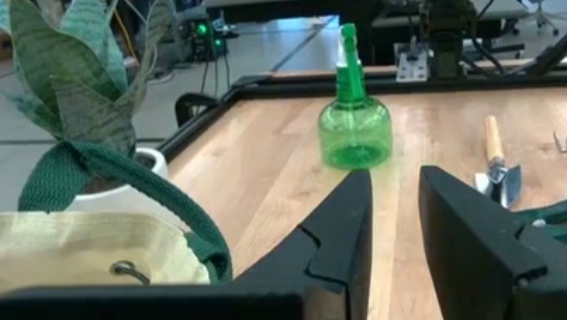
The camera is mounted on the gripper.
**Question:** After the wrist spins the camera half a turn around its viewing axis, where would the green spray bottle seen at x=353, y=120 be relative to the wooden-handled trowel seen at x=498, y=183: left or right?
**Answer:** right

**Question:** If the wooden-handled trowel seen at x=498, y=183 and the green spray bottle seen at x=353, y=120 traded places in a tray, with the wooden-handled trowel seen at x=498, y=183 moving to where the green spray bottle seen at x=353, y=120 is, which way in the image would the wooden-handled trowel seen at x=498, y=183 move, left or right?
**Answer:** left

